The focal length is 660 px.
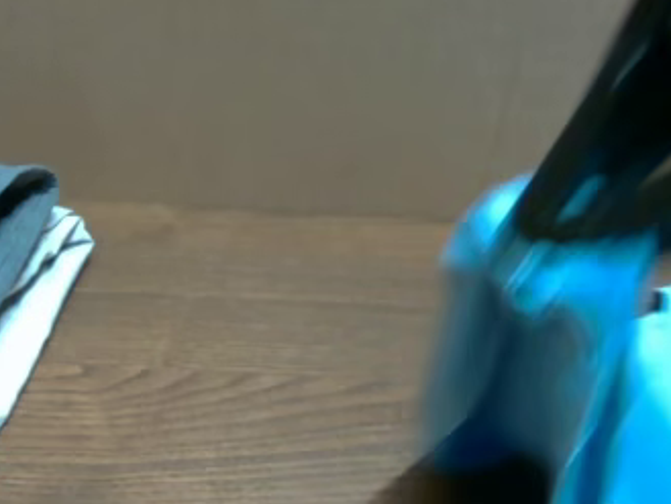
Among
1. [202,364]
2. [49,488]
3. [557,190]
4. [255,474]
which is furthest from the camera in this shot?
[202,364]

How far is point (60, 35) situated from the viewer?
525mm

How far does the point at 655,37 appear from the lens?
0.152m

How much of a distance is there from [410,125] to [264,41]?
147 mm

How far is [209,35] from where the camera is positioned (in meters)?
0.540

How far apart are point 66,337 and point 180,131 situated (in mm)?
237

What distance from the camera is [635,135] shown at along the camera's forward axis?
16.2 cm

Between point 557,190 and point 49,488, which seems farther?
point 49,488

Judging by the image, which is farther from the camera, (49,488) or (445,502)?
(445,502)

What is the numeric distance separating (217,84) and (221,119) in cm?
3.0

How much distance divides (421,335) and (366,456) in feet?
0.431

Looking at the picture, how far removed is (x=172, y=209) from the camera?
600 millimetres

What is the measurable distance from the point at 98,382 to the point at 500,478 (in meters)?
0.227

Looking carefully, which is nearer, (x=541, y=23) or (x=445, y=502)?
(x=445, y=502)

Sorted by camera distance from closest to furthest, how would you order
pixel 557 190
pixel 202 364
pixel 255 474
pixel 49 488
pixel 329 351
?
pixel 557 190, pixel 49 488, pixel 255 474, pixel 202 364, pixel 329 351

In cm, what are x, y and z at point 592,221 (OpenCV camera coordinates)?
(5.7, -0.7, 15.5)

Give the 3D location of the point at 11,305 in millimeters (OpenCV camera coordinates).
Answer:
(-204, 33, 398)

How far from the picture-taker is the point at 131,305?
448 millimetres

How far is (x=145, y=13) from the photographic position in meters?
0.526

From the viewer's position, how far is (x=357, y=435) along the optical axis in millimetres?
360

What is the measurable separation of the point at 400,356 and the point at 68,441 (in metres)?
0.212

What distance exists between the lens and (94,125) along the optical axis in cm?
56.5

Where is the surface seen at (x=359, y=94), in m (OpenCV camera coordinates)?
(0.019, -0.133, 0.579)
